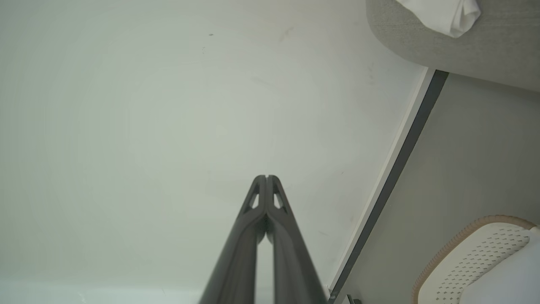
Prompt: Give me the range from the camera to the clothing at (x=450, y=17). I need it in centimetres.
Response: Depth: 16.3 cm.

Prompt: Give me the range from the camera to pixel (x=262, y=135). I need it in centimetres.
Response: Depth: 56.0 cm.

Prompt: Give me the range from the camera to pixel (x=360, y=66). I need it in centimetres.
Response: Depth: 48.5 cm.

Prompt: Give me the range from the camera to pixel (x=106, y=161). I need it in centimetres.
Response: Depth: 57.6 cm.

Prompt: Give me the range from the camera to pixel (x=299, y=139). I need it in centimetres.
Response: Depth: 56.9 cm.

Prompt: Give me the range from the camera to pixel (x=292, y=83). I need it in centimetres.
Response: Depth: 49.8 cm.

